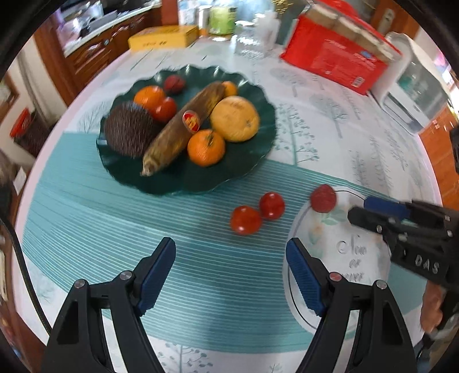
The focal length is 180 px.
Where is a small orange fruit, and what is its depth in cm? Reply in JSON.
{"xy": [206, 145], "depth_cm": 16.9}
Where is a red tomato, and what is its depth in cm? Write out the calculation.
Location: (246, 219)
Edges: (241, 234), (250, 207)
Apparent span = sqrt((250 - 241)**2 + (234 - 207)**2) = 28 px
True span ~ 2.7 cm
Distance from the camera = focal length * true span / apparent span = 180 * 2.7 / 28 = 17.4 cm
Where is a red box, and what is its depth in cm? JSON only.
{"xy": [330, 62], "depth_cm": 28.8}
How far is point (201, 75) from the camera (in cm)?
24.5
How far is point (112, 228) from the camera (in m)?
0.163
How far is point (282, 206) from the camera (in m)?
0.173
